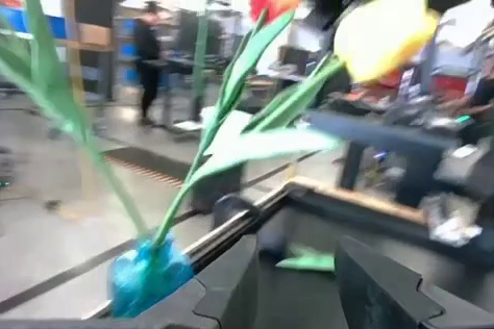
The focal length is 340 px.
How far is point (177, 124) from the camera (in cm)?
465.3
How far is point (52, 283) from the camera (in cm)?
158.1
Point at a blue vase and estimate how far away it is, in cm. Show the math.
Location: (148, 273)
Opposite edges: (110, 296), (180, 250)
Size in the image = sqrt((180 - 110)**2 + (296 - 250)**2) = 84 px
Real size ~ 6.2 cm
Distance = focal length * real size / size in the image = 340 * 6.2 / 84 = 25.1 cm
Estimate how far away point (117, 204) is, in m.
2.459
